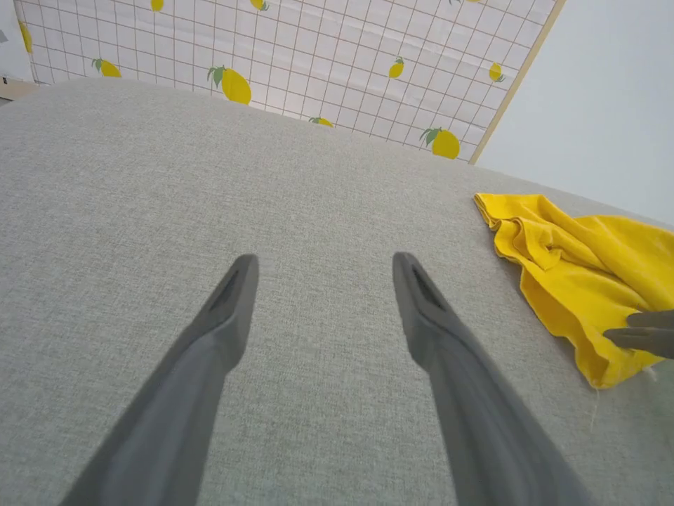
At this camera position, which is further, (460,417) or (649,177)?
(649,177)

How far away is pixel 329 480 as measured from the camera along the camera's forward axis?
0.484 feet

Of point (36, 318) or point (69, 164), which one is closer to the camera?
point (36, 318)

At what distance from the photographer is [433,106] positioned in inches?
34.45

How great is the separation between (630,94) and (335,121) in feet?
2.76

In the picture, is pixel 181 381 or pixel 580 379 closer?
pixel 181 381

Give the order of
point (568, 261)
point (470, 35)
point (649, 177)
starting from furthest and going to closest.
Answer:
1. point (649, 177)
2. point (470, 35)
3. point (568, 261)

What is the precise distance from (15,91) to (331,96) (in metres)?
0.89

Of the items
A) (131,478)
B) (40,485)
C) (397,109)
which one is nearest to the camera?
(131,478)

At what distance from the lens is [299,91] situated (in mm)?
855

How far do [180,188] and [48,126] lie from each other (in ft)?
0.50

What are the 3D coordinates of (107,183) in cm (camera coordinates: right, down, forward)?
(-16.2, -4.9, 22.8)

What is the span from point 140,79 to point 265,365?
968mm

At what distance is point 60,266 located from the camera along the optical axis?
6.90 inches

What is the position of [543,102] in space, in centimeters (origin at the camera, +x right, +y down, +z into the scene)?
(58.8, -43.0, 98.1)

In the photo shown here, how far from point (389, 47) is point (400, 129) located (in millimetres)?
204

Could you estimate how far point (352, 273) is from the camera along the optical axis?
0.23 meters

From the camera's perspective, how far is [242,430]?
150mm

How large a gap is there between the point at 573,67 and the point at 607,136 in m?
0.28

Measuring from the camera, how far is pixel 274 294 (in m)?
0.20

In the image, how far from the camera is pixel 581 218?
317 millimetres

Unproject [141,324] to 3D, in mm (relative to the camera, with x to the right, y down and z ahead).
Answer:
(-98, 36, 166)

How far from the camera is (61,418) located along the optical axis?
0.13m
